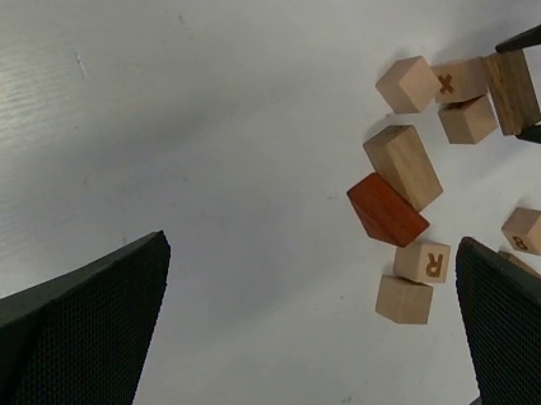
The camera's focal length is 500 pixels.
What is the forward (approach-axis) distance from the jaw tips to the plain cube @ (409, 85)?
(A) 0.199 m
(B) 0.420 m
(C) 0.045 m
(D) 0.094 m
Answer:
A
Looking at the gripper, is the plain cube @ (409, 85) off to its left or its right?
(A) right
(B) left
Answer:
A
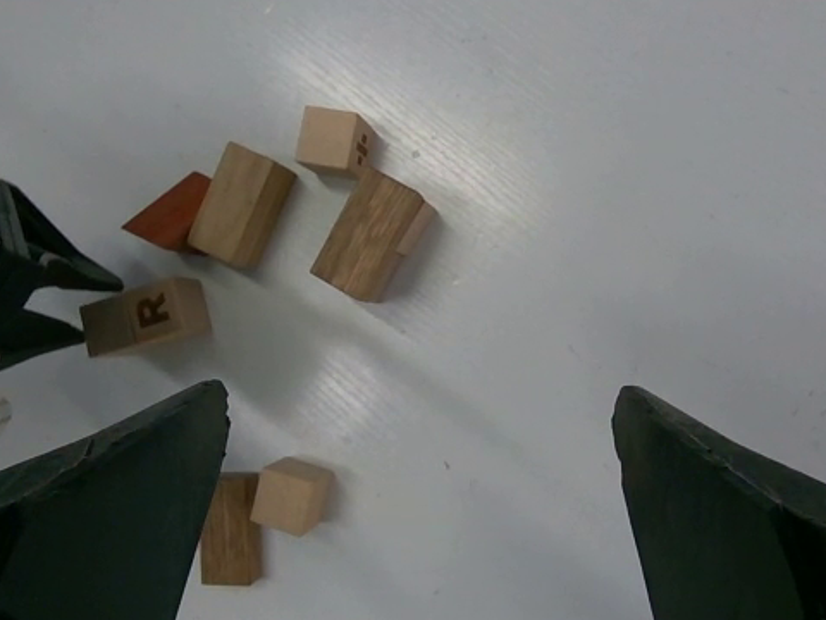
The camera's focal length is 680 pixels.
What is the forward (approach-axis) distance from the jaw tips to the tan cube @ (293, 491)?
(A) 0.127 m
(B) 0.071 m
Answer:
B
Looking at the gripper, is the tan cube @ (293, 491) off to its left or its right?
(A) right
(B) left
Answer:
B
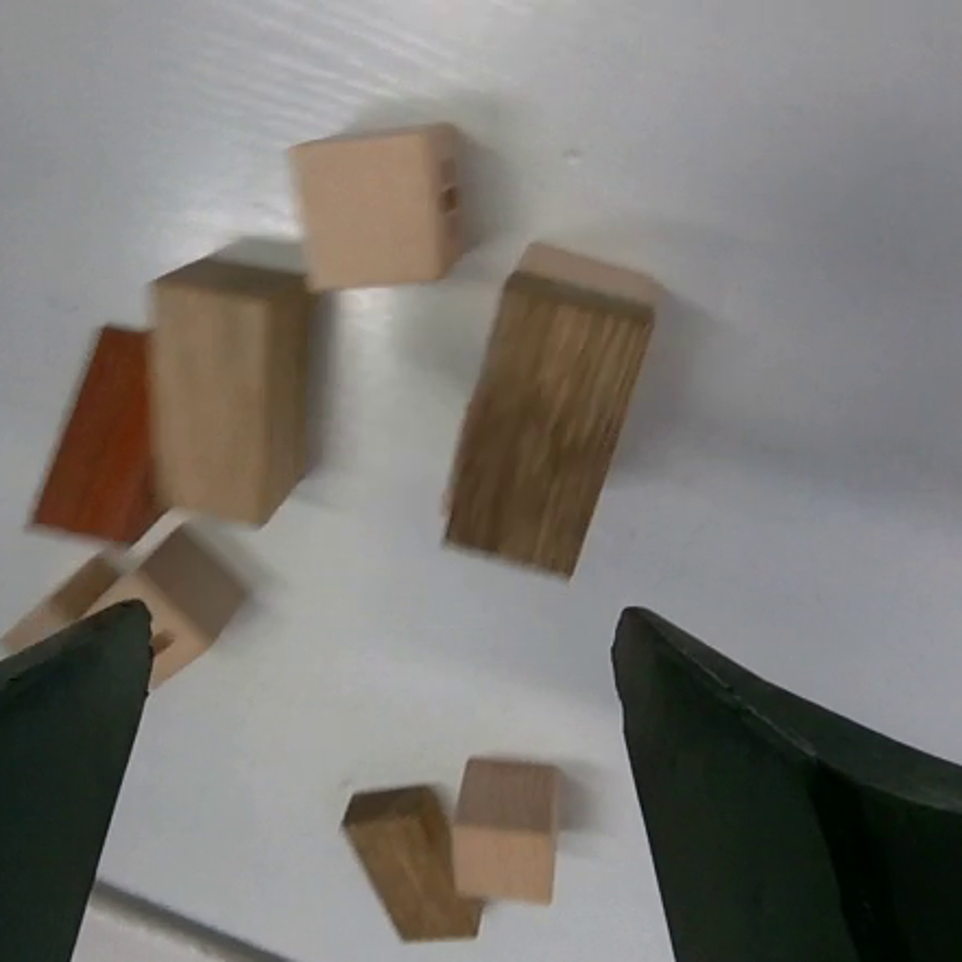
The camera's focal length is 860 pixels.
What is the forward (approach-axis) distance from the jaw tips to the tan cube @ (380, 195)?
(A) 0.054 m
(B) 0.079 m
Answer:
B
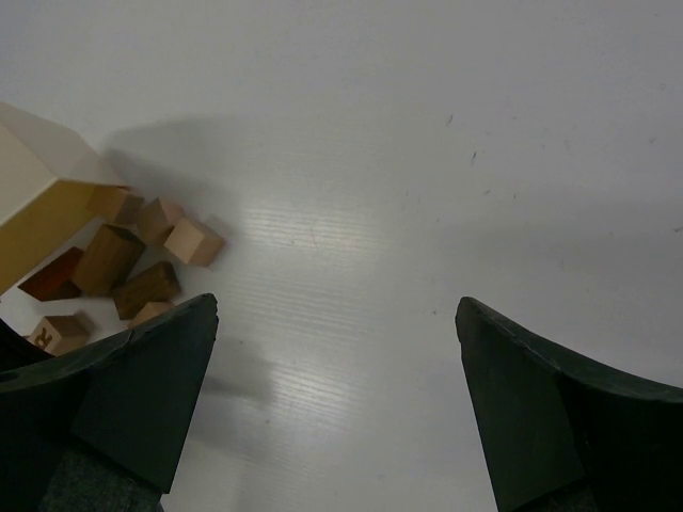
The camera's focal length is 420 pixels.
What is the forward (approach-axis) distance from the jaw tips to the reddish wood block @ (193, 242)?
(A) 0.145 m
(B) 0.048 m
(C) 0.100 m
(D) 0.069 m
Answer:
A
